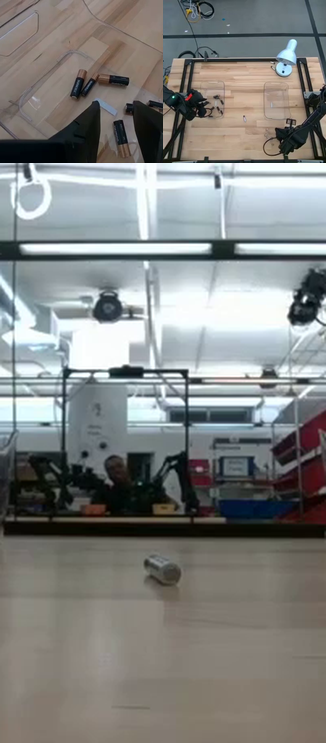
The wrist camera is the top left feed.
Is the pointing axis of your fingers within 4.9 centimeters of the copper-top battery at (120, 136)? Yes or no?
No.
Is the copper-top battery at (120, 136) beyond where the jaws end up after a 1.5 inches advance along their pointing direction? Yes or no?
Yes.
